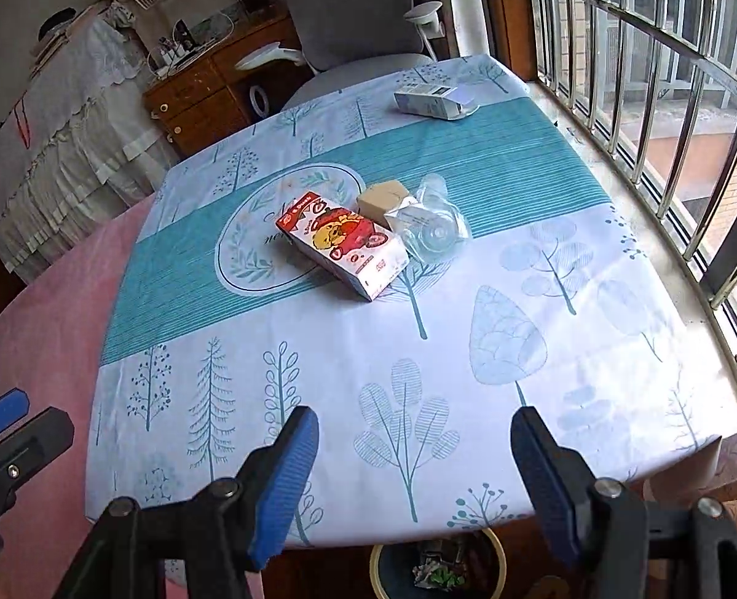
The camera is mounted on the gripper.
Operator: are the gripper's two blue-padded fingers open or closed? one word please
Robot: open
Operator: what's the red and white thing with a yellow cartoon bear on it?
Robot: a small cardboard box
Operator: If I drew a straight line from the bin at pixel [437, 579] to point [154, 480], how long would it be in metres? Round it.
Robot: 0.59 m
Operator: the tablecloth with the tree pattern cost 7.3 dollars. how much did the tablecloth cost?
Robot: the tablecloth cost 7.3 dollars.
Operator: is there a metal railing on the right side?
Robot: yes, there is
